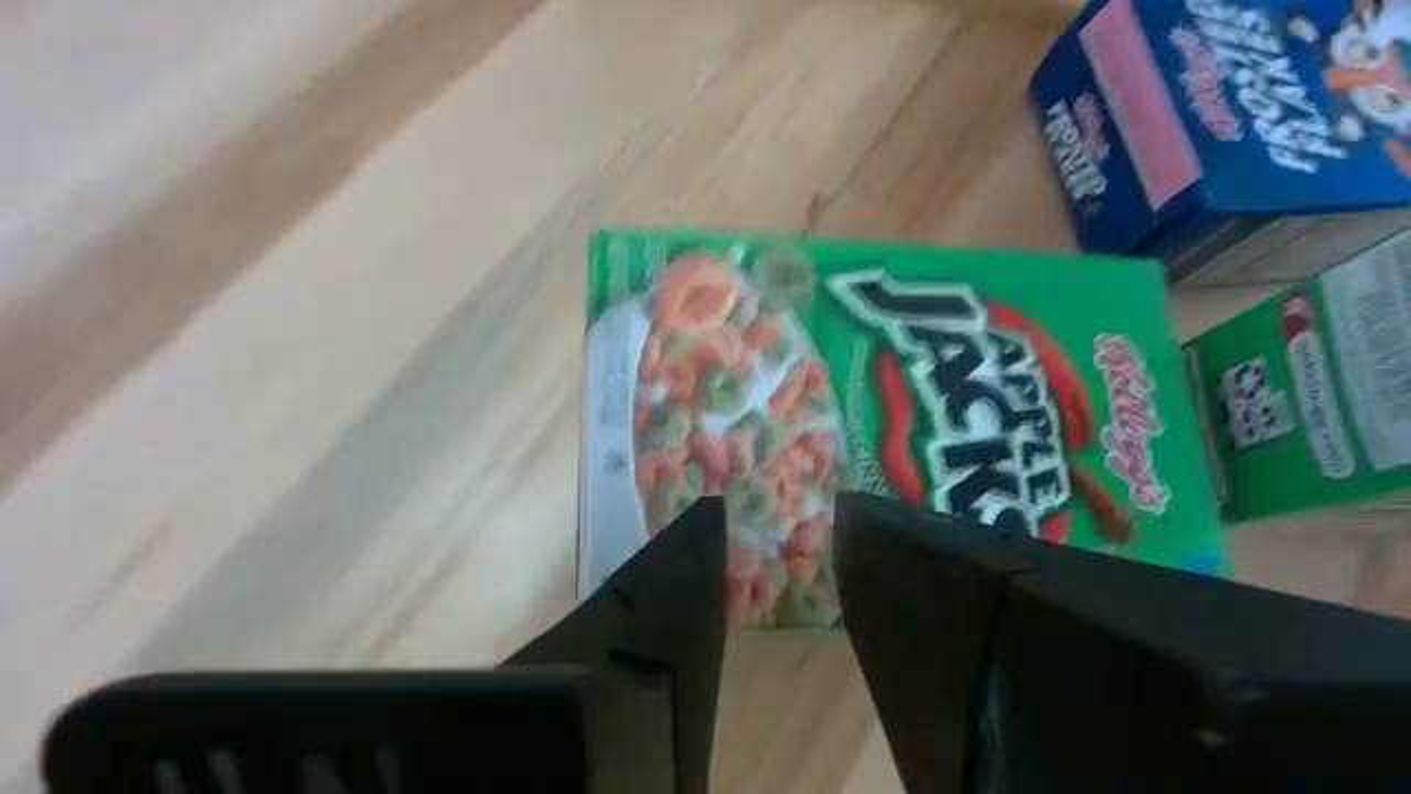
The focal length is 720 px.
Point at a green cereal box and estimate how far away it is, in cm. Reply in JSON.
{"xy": [949, 378], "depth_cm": 14.1}
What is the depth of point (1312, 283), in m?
0.14
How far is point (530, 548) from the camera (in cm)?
15.7
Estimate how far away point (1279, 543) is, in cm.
18.4
